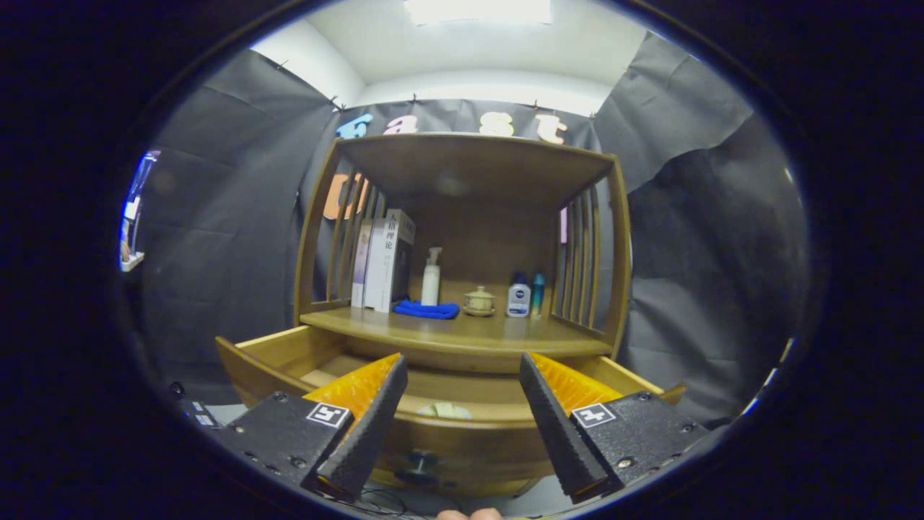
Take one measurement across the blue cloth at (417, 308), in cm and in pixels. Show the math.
Actual size ~ 14.6 cm
Opposite edges: (395, 307), (458, 312)
Size in the image = sqrt((458 - 395)**2 + (312 - 307)**2) = 63 px
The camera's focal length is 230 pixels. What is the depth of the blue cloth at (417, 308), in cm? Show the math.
Depth = focal length * actual size / size in the image = 230 * 14.6 / 63 = 53.3 cm
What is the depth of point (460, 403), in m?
0.303
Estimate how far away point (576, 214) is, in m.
0.511
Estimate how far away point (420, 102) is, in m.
1.018
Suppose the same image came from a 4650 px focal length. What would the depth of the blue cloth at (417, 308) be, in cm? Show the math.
Depth = focal length * actual size / size in the image = 4650 * 14.6 / 63 = 1077.6 cm
